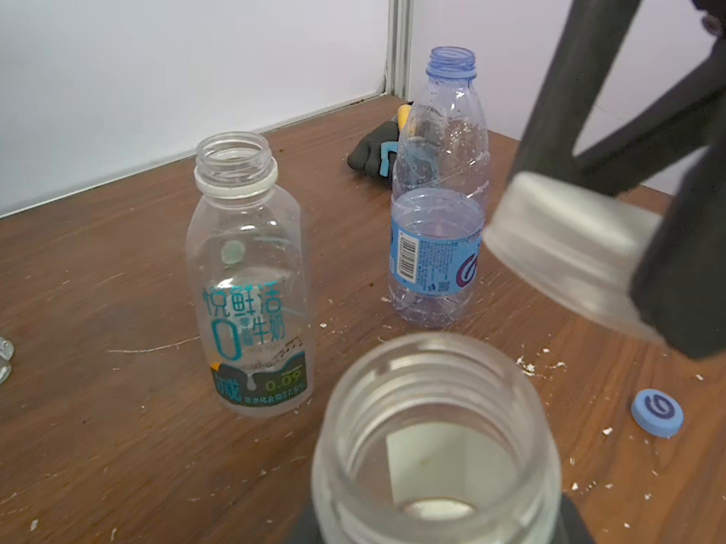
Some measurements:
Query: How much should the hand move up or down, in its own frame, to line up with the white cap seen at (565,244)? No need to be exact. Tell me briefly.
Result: Move the gripper 0.05 meters up.
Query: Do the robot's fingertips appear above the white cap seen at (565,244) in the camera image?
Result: No.
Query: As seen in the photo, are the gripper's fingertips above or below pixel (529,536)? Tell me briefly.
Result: The gripper's fingertips appear above pixel (529,536) in the photo.
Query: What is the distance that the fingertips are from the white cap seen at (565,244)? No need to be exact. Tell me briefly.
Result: I estimate 0.06 meters.
